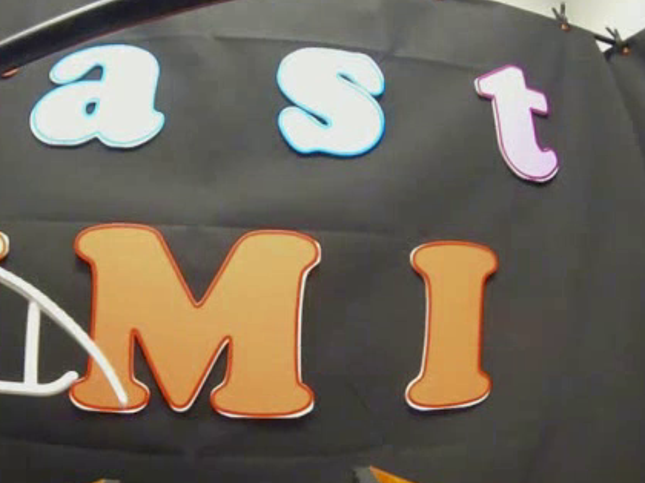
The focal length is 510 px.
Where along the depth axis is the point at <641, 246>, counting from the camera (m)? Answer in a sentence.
The estimated depth of the point at <641, 246> from the camera is 0.924 meters.

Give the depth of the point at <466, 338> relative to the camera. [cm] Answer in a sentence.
The depth of the point at <466, 338> is 77.9 centimeters.

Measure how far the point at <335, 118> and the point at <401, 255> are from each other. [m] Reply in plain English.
Straight-line distance, the point at <335, 118> to the point at <401, 255>: 0.291 meters.

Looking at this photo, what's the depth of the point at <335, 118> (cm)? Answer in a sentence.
The point at <335, 118> lies at roughly 84.2 centimeters from the camera.

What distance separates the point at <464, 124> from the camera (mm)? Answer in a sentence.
The distance from the camera to the point at <464, 124> is 896 millimeters.

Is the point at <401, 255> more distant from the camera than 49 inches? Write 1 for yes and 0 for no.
0

